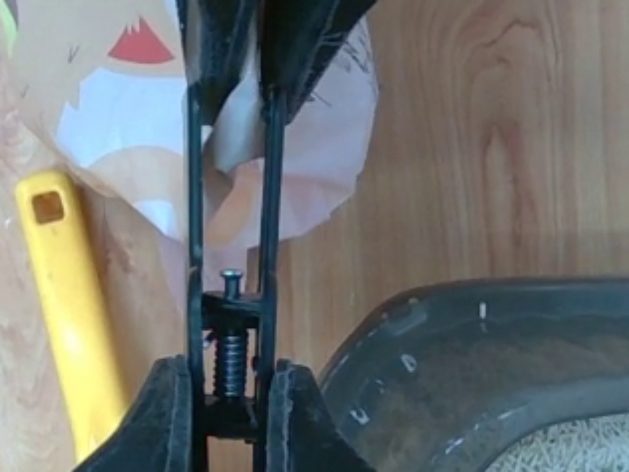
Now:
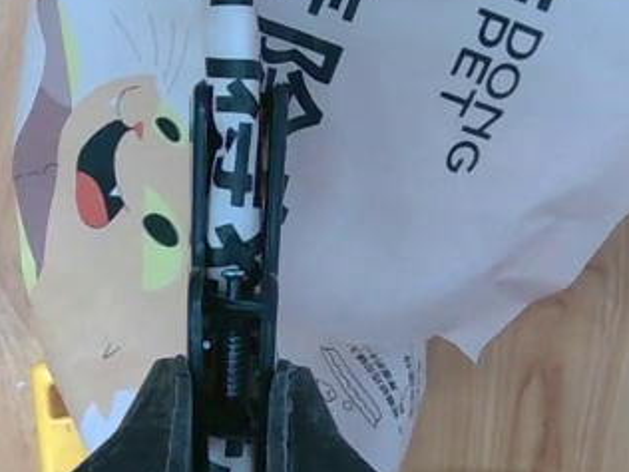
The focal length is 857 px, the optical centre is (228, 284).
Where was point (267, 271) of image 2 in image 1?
moved
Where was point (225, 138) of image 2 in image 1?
moved
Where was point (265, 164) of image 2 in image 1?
moved
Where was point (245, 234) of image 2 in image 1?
moved
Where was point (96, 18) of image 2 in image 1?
out of view
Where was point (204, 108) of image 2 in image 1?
moved
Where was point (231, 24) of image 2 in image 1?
out of view
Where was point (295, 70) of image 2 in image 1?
out of view
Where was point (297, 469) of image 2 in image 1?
on the gripper
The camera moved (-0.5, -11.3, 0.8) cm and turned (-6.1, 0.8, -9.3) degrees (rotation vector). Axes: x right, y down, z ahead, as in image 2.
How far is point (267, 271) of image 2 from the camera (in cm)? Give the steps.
In image 1: it moved, so can't triangulate
Estimated depth ≈ 14.4 cm
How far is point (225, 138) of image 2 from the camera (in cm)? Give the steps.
In image 1: it moved, so can't triangulate
Estimated depth ≈ 14.5 cm
